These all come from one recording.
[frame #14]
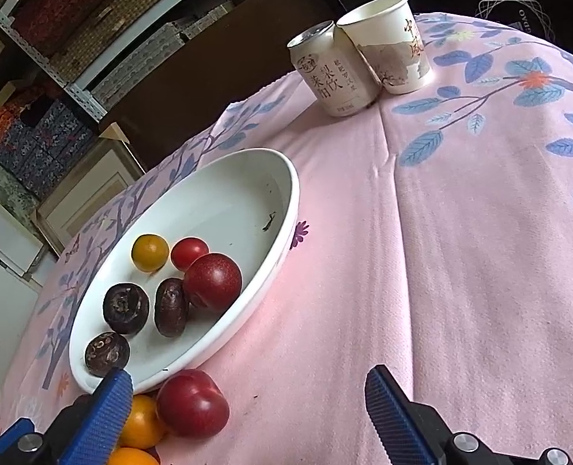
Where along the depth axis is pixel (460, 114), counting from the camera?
Roughly 23.3 cm.

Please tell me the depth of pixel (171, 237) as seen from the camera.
It's 35.9 cm away.

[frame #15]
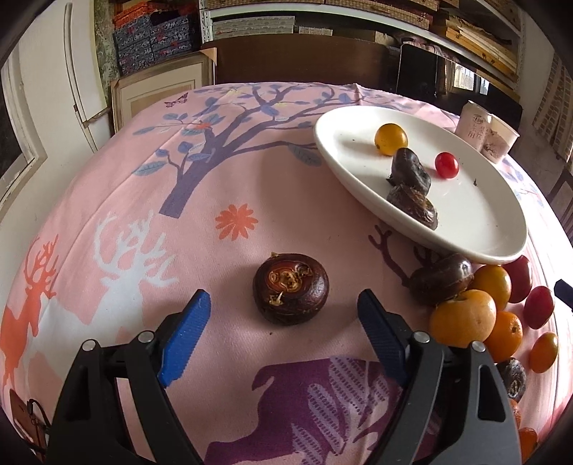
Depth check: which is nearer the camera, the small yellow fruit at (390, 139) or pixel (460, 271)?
I'd say pixel (460, 271).

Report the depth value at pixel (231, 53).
The camera is 74.5 cm from pixel (231, 53).

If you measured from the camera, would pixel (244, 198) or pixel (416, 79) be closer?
Should be pixel (244, 198).

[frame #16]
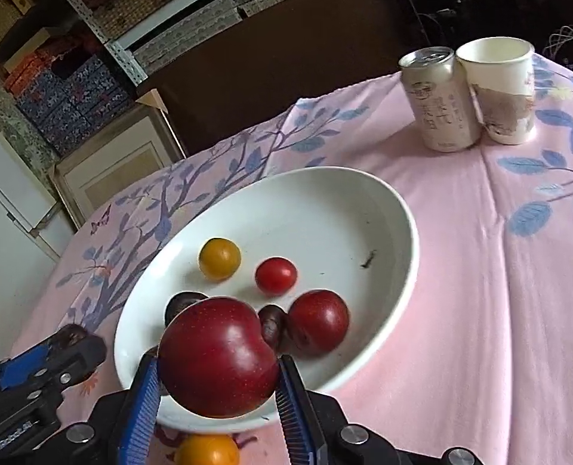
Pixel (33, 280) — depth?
121.8 cm from the camera.

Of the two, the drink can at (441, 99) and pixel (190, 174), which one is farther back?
Farther: pixel (190, 174)

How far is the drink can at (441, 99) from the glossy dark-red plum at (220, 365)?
Looks like 29.2 cm.

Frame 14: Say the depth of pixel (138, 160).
I'd estimate 117.6 cm.

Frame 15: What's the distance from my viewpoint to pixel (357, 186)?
13.0 cm from the camera.

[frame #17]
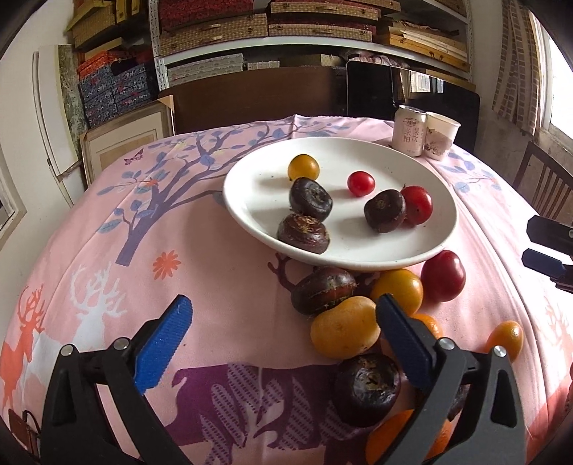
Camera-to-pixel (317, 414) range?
About 9.8 cm.

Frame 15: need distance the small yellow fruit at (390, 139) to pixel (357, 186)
Best guess: 11.2 cm.

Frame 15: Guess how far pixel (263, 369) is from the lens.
That's 9.8 cm.

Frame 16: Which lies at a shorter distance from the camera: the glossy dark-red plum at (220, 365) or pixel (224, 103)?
The glossy dark-red plum at (220, 365) is the nearer one.

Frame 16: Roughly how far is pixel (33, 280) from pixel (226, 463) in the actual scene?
approx 143.0 cm

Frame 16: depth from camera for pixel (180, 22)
The depth is 102.5 cm.

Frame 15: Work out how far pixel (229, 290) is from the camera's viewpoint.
That's 12.6 cm.

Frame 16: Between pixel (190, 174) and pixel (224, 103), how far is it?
66.3 cm

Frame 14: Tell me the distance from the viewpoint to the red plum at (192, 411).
The depth is 16.0 cm.

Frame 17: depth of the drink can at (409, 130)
I'd say 32.3 cm.

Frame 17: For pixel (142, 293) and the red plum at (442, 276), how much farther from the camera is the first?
Depth difference is 3.1 cm.

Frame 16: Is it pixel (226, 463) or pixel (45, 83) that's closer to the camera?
Pixel (226, 463) is nearer the lens.

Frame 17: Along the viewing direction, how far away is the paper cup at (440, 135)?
30.7 cm from the camera.

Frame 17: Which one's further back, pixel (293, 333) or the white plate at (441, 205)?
The more distant is the white plate at (441, 205).

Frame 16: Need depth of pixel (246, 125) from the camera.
That's 115.7 cm.

